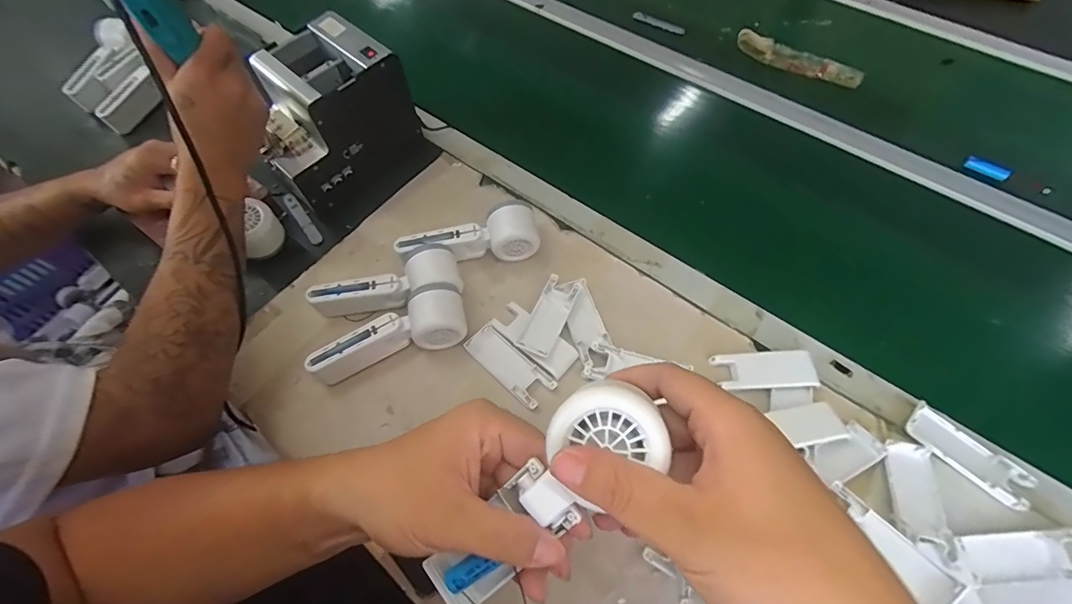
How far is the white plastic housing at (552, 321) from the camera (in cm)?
51.9
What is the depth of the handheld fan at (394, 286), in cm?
53.2
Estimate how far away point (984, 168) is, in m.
0.617
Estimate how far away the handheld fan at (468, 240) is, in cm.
56.0
